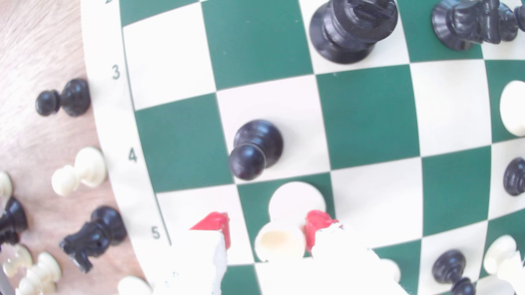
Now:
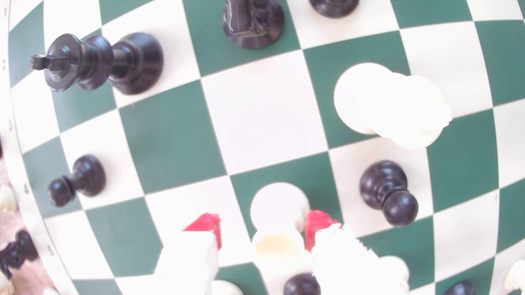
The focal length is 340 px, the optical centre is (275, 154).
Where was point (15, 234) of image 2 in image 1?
[92, 211]
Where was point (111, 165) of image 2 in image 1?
[293, 135]
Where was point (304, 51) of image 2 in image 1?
[484, 61]
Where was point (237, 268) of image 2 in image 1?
[401, 246]
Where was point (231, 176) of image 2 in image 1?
[421, 158]
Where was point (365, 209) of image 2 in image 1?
[502, 195]
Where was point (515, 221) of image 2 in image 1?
out of view
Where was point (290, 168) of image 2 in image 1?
[465, 156]
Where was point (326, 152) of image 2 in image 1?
[489, 146]
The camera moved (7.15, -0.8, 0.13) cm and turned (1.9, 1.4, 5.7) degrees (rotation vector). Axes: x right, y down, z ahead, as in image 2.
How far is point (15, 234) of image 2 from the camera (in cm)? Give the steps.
Same point in image 1: (92, 211)
Lens distortion: too large to triangulate
Depth ≈ 13.7 cm
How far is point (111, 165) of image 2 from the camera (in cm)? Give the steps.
Same point in image 1: (293, 135)
Lens distortion: too large to triangulate
Depth ≈ 12.6 cm
